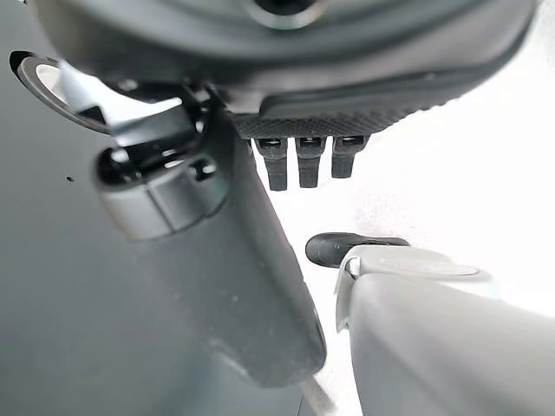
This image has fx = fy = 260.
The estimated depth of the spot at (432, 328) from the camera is 8 centimeters.
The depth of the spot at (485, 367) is 7 centimeters.
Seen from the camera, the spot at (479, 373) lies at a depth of 6 centimeters.
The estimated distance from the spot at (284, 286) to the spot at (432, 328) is 4 centimeters.
